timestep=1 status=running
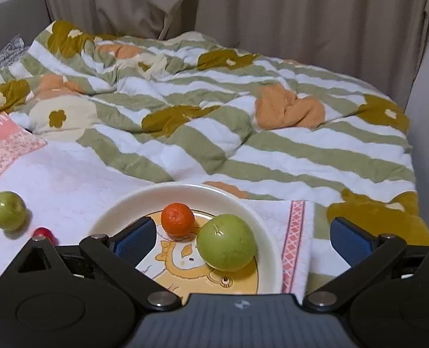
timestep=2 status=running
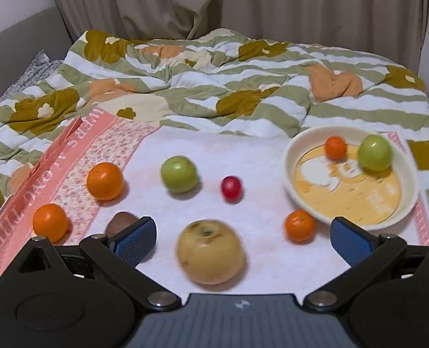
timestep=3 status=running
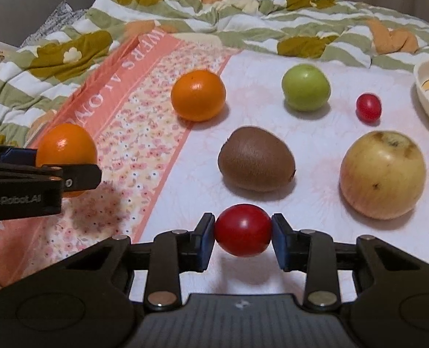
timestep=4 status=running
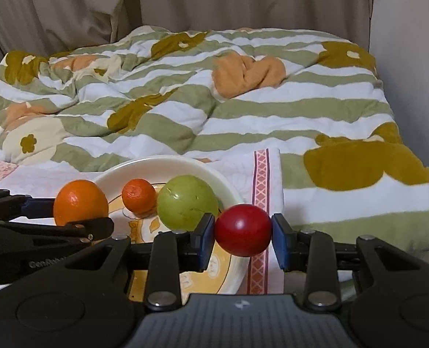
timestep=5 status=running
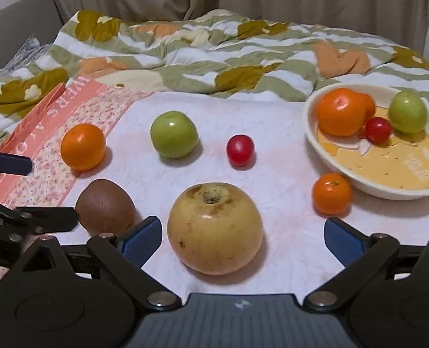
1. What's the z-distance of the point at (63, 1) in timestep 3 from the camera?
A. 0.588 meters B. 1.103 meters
B
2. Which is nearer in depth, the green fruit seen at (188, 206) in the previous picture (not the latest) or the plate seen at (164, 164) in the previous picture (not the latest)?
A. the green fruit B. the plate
A
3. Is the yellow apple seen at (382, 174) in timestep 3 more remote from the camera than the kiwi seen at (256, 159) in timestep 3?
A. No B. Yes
A
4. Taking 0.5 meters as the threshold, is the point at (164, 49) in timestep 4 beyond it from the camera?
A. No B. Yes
B
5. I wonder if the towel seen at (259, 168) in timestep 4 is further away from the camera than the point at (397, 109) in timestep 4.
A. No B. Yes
A
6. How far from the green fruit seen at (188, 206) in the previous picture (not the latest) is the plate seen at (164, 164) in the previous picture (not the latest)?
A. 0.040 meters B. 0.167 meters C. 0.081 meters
C
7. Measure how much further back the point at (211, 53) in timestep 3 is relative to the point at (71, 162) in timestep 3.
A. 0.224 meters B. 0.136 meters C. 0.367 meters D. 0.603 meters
A
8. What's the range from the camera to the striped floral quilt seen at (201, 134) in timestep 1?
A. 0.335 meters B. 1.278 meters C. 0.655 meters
C
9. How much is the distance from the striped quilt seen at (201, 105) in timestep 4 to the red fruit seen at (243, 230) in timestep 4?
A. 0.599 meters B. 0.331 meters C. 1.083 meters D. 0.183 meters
A
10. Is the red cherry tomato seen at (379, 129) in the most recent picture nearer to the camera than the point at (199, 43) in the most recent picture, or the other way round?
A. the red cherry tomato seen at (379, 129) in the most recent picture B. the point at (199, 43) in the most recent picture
A
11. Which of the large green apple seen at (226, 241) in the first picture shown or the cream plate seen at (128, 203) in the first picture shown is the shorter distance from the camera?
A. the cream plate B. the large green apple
B
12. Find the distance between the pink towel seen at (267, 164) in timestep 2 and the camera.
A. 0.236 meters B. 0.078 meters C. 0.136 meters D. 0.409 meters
D
